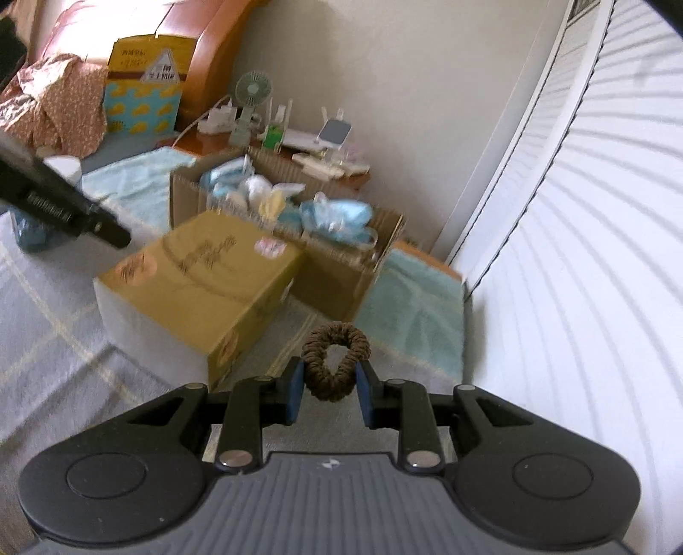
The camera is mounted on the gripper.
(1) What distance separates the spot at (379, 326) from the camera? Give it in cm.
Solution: It's roughly 29.3 centimetres from the lens.
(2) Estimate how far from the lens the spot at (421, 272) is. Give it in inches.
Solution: About 15.7 inches from the camera.
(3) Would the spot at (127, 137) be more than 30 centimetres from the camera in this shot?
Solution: yes
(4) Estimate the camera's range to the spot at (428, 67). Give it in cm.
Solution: Maybe 70.0 centimetres.
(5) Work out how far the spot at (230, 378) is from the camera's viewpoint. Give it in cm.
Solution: Roughly 20.8 centimetres from the viewpoint.
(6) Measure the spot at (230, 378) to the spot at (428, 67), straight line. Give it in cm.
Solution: My estimate is 91.9 centimetres.
